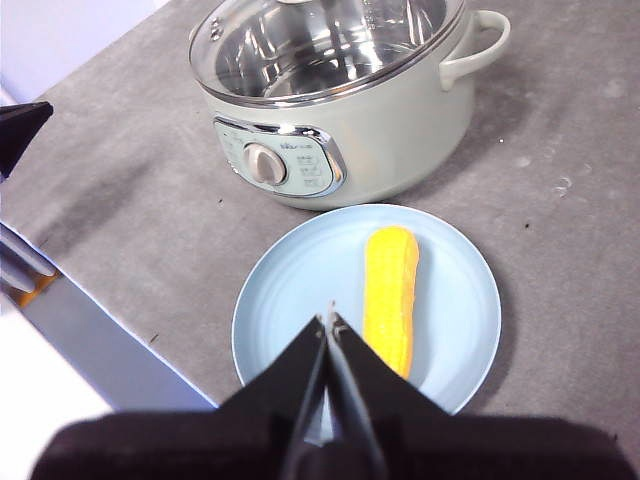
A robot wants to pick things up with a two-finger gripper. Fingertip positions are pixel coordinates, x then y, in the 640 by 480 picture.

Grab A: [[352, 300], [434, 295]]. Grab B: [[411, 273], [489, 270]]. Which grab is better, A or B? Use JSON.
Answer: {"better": "A", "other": "finger_hits_object"}

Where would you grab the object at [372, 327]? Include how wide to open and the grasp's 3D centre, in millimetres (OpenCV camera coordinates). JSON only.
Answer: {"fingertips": [[355, 298], [430, 299]], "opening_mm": 57, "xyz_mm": [49, 46, 343]}

